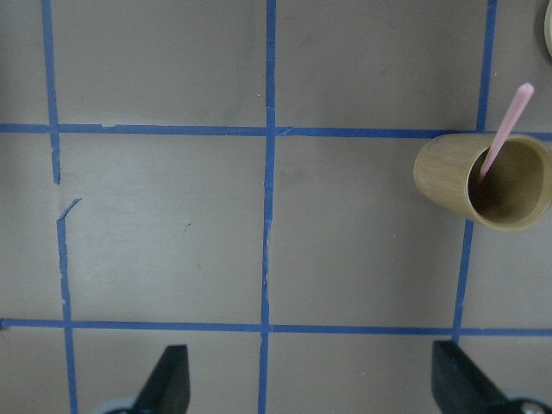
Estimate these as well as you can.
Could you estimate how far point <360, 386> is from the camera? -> The camera is 20.2 inches from point <360, 386>.
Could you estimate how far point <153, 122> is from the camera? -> The camera is 17.7 inches from point <153, 122>.
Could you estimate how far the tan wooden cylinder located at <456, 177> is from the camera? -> The camera is 13.8 inches from the tan wooden cylinder located at <456, 177>.
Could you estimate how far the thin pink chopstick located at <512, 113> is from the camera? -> The camera is 10.5 inches from the thin pink chopstick located at <512, 113>.
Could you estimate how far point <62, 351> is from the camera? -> The camera is 19.8 inches from point <62, 351>.
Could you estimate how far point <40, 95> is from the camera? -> The camera is 17.5 inches from point <40, 95>.
